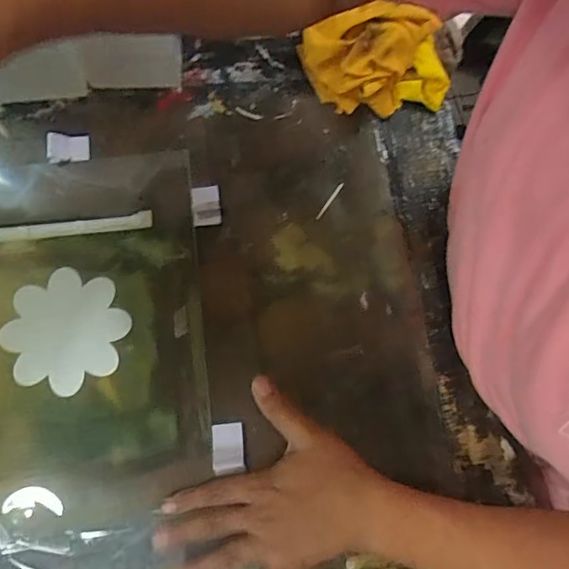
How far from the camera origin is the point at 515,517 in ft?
1.18

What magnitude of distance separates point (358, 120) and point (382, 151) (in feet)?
0.14

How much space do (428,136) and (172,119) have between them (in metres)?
0.27

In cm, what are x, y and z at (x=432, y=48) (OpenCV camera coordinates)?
(15.8, -25.2, 52.3)

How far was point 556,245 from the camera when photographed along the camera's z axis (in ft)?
0.92

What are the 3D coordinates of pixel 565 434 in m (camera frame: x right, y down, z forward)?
(0.159, 0.085, 0.279)

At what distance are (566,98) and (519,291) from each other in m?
0.12

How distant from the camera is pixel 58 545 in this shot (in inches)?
16.35

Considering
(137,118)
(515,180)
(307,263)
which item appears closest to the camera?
(515,180)

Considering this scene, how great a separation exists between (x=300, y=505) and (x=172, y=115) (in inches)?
15.51

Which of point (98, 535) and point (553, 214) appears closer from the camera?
point (553, 214)

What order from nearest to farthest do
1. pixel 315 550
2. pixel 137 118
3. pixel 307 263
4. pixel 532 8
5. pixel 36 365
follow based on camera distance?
pixel 532 8
pixel 315 550
pixel 36 365
pixel 137 118
pixel 307 263

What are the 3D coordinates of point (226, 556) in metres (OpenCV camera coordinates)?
(-0.047, 0.221, 0.405)

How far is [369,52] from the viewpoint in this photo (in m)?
0.49

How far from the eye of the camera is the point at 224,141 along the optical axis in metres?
0.52

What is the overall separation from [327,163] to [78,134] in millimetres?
256

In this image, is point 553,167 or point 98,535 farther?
point 98,535

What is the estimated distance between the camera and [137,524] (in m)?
0.42

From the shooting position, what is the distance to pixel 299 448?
406 mm

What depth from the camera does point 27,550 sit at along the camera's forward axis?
1.368 ft

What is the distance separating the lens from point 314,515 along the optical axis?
0.38 m

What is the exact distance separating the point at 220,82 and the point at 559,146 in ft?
1.20

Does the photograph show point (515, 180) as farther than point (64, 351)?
No
